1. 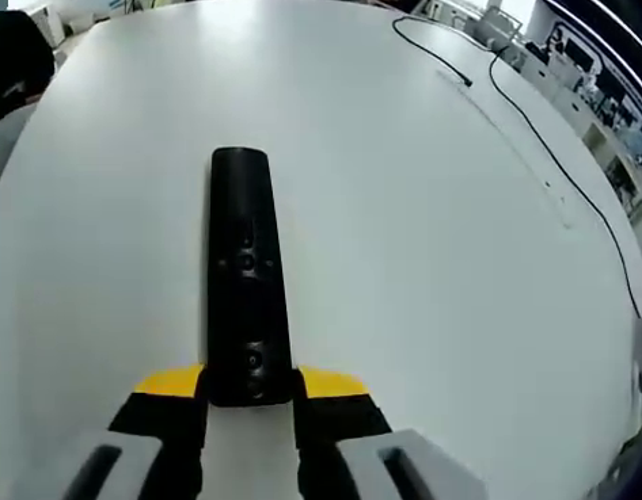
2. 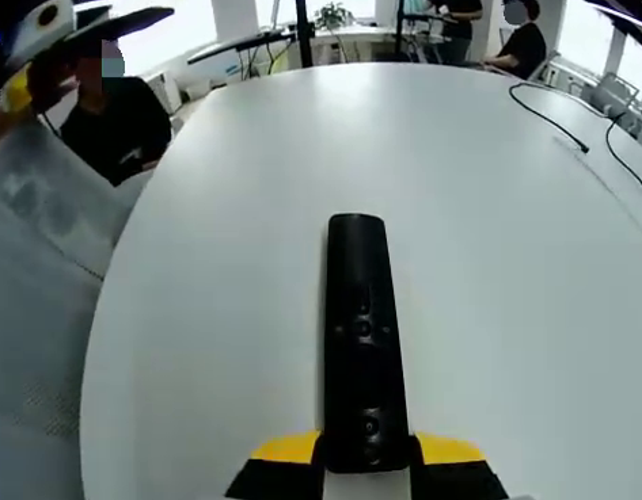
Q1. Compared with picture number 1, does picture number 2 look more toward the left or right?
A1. left

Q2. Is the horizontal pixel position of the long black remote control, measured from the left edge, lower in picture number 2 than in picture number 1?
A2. no

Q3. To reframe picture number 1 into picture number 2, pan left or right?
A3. left

